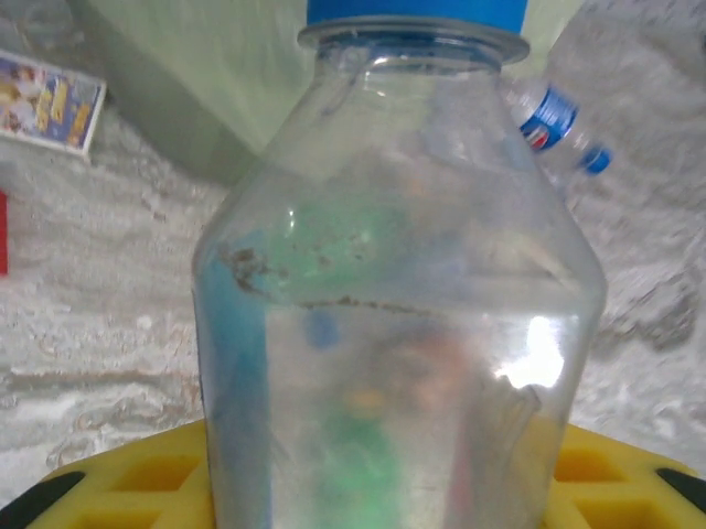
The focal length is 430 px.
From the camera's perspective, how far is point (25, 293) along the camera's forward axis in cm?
29.9

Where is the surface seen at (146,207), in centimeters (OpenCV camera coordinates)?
(-16.5, -4.5, 33.5)

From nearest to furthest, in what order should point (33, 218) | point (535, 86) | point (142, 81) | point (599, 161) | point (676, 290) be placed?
point (142, 81)
point (33, 218)
point (535, 86)
point (599, 161)
point (676, 290)

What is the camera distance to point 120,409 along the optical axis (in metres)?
0.306

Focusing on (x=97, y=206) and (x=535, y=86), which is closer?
(x=97, y=206)

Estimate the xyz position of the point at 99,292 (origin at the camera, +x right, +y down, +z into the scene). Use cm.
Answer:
(-18.9, 2.0, 31.4)

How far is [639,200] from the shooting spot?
1.723ft

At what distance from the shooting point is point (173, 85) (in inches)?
8.88

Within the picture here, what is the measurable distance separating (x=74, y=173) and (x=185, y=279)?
0.113 meters

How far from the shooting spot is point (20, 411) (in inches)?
11.27

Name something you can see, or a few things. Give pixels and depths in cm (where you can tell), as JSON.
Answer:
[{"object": "small card", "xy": [50, 99], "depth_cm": 30.9}, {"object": "blue cap", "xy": [417, 11]}]

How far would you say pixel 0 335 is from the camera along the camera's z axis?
290 mm

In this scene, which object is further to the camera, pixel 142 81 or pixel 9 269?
pixel 9 269

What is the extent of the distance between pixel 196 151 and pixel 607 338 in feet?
1.473

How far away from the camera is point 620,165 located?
524 mm

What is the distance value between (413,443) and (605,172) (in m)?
0.561

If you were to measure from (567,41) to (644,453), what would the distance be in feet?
1.964

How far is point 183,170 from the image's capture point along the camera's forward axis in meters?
0.341
